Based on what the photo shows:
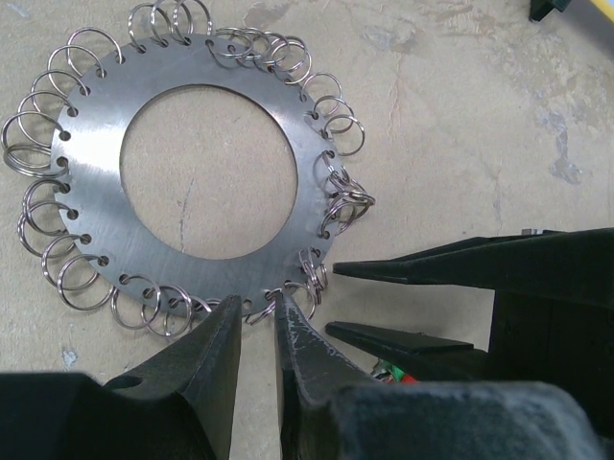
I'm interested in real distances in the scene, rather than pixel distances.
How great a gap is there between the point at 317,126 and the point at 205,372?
17.2 centimetres

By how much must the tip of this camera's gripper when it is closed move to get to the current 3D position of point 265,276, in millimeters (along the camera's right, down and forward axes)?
(-3, -4, 50)

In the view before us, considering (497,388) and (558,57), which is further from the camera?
(558,57)

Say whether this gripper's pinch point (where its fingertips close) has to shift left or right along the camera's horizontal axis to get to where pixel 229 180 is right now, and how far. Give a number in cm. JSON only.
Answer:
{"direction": "left", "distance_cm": 2.0}

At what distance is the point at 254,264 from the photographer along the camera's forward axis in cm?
19.6

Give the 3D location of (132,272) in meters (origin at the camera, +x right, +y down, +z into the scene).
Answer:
(-0.075, 0.018, 0.171)

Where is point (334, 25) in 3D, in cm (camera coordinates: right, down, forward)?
(1.6, -12.1, 24.6)

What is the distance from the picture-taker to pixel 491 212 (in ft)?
0.900

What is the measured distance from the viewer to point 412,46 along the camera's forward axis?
10.64 inches

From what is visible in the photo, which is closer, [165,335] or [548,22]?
[165,335]

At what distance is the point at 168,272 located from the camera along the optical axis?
0.178 metres

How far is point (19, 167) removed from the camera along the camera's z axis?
0.524ft

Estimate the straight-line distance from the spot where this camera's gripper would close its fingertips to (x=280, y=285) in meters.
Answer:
0.051

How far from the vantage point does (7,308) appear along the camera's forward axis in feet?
0.491

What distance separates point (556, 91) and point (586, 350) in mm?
264

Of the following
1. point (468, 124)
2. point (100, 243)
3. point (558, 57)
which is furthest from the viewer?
point (558, 57)

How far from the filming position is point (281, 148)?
0.215 metres

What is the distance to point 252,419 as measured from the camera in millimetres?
184

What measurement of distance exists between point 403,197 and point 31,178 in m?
0.188

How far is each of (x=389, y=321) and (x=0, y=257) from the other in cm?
18.4

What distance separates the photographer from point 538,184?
0.301 meters

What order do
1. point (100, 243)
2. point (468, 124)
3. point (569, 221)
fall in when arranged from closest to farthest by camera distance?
point (100, 243) → point (468, 124) → point (569, 221)

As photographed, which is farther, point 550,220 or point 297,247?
point 550,220

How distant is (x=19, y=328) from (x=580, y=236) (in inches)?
7.67

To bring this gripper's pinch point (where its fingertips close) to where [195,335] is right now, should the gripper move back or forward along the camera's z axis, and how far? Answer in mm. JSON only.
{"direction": "back", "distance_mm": 48}

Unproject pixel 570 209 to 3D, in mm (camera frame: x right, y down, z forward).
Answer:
(191, -15, 311)

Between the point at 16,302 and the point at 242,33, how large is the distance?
167 millimetres
